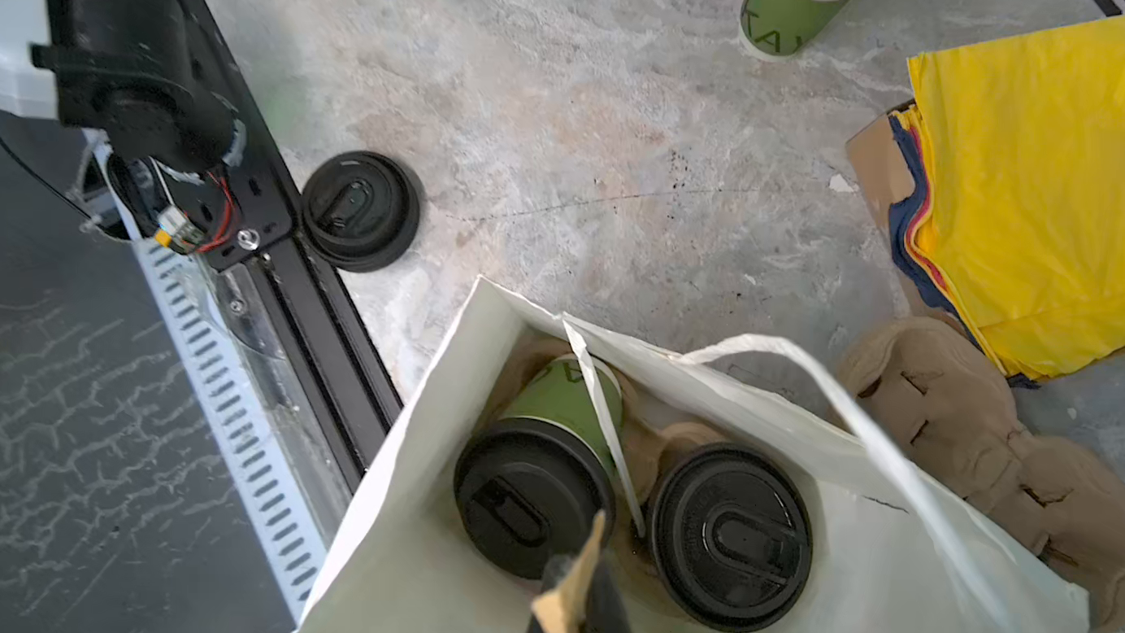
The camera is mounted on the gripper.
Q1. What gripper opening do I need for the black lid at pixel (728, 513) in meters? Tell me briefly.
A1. Maybe 0.084 m.

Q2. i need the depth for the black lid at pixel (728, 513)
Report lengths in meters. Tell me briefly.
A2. I'd say 0.300 m.

